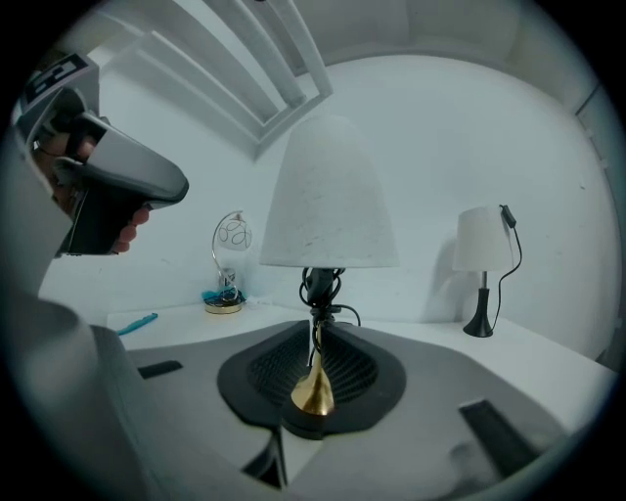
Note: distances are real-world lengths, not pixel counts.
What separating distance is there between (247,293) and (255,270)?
13.7cm

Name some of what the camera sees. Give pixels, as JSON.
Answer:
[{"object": "gold stem", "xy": [315, 377]}]

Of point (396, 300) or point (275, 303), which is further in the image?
point (275, 303)

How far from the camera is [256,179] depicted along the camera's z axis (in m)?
0.807

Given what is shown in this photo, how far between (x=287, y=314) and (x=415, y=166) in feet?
2.572

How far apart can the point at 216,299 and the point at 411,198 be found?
0.868m

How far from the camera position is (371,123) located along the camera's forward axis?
1.861 feet

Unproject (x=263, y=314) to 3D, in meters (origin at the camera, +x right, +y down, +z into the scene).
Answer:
(-0.192, 0.251, 0.524)

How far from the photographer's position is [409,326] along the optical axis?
1.392 ft

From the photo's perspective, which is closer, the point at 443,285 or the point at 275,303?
the point at 443,285

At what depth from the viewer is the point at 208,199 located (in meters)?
0.597

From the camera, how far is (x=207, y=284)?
1.931ft

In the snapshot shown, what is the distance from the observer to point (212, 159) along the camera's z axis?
0.592 m

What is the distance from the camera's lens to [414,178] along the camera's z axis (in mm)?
482

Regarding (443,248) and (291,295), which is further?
(291,295)

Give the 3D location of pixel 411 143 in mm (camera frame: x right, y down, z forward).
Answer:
(424, -461, 491)

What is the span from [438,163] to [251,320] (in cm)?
93.3

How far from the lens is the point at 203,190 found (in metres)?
0.571
